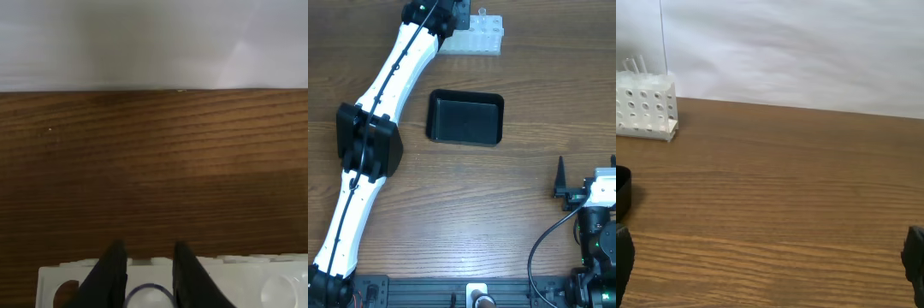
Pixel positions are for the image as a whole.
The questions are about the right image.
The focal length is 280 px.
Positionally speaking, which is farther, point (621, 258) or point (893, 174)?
point (893, 174)

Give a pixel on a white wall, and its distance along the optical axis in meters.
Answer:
(837, 51), 0.564 meters

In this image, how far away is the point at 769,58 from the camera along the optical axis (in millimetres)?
576

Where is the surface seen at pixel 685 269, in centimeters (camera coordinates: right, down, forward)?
(-8.2, 11.3, 27.1)

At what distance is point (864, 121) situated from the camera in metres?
0.607

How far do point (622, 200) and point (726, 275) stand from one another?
0.475 ft

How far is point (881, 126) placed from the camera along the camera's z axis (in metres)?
0.594

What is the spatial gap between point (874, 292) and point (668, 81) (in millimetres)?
402

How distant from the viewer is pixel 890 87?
604 mm

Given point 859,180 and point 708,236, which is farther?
point 859,180

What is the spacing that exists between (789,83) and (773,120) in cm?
9.8

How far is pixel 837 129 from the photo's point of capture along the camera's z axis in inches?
22.02

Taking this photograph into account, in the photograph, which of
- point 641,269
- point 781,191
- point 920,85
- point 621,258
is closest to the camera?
point 621,258

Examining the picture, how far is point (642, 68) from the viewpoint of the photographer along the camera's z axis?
590 mm

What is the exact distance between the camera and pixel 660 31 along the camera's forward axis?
55.2 cm

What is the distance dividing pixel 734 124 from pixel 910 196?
0.322 meters

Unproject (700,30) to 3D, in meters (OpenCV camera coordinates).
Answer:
(-0.137, -0.243, 0.550)

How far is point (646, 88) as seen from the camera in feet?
1.378
